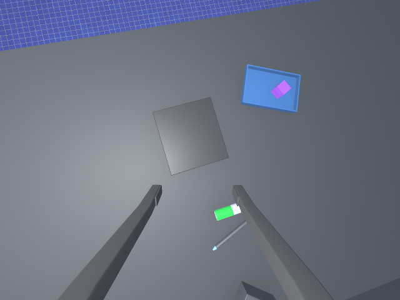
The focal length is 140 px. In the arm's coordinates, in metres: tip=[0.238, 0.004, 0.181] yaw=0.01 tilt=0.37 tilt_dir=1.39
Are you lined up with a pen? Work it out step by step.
Pen: at (230, 235)
Going straight down, the gripper lands at: (192, 173)
Gap right in the picture ≈ 0.072 m
Gap up in the picture ≈ -0.115 m
Picture right, in the arm's axes = (cos(yaw), sin(yaw)) = (cos(0.01), sin(0.01)) = (1.000, 0.010)
Picture up, in the arm's axes = (-sin(yaw), cos(yaw)) = (-0.010, 1.000)
Move = gap right · picture right + gap up · picture up = 0.072 · (1.000, 0.010) + (-0.115) · (-0.010, 1.000) = (0.073, -0.114) m
Target = tip + move = (0.238, 0.004) + (0.073, -0.114) = (0.311, -0.110) m
Length of the move = √(0.073² + (-0.114)²) = 0.135 m
Lined up (within 0.02 m)? 0.135 ≥ 0.02, so no
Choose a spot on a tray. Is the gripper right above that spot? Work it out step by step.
Tray: at (264, 84)
Going straight down, the gripper lands at: (192, 173)
Gap right in the picture ≈ 0.147 m
Gap up in the picture ≈ 0.182 m
Picture right, in the arm's axes = (cos(yaw), sin(yaw)) = (cos(0.01), sin(0.01)) = (1.000, 0.010)
Picture up, in the arm's axes = (-sin(yaw), cos(yaw)) = (-0.010, 1.000)
Move = gap right · picture right + gap up · picture up = 0.147 · (1.000, 0.010) + 0.182 · (-0.010, 1.000) = (0.145, 0.183) m
Target = tip + move = (0.238, 0.004) + (0.145, 0.183) = (0.383, 0.187) m
Length of the move = √(0.145² + 0.183²) = 0.233 m
Lined up (within 0.02 m)? 0.233 ≥ 0.02, so no
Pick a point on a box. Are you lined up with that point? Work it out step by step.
Box: at (190, 135)
Going straight down, the gripper lands at: (192, 173)
Gap right in the picture ≈ -0.005 m
Gap up in the picture ≈ 0.070 m
Picture right, in the arm's axes = (cos(yaw), sin(yaw)) = (cos(0.01), sin(0.01)) = (1.000, 0.010)
Picture up, in the arm's axes = (-sin(yaw), cos(yaw)) = (-0.010, 1.000)
Move = gap right · picture right + gap up · picture up = -0.005 · (1.000, 0.010) + 0.070 · (-0.010, 1.000) = (-0.006, 0.070) m
Target = tip + move = (0.238, 0.004) + (-0.006, 0.070) = (0.232, 0.074) m
Length of the move = √((-0.006)² + 0.070²) = 0.070 m
Lined up (within 0.02 m)? 0.070 ≥ 0.02, so no
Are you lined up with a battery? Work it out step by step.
Battery: at (227, 211)
Going straight down, the gripper lands at: (192, 173)
Gap right in the picture ≈ 0.063 m
Gap up in the picture ≈ -0.067 m
Picture right, in the arm's axes = (cos(yaw), sin(yaw)) = (cos(0.01), sin(0.01)) = (1.000, 0.010)
Picture up, in the arm's axes = (-sin(yaw), cos(yaw)) = (-0.010, 1.000)
Move = gap right · picture right + gap up · picture up = 0.063 · (1.000, 0.010) + (-0.067) · (-0.010, 1.000) = (0.064, -0.066) m
Target = tip + move = (0.238, 0.004) + (0.064, -0.066) = (0.302, -0.062) m
Length of the move = √(0.064² + (-0.066)²) = 0.092 m
Lined up (within 0.02 m)? 0.092 ≥ 0.02, so no
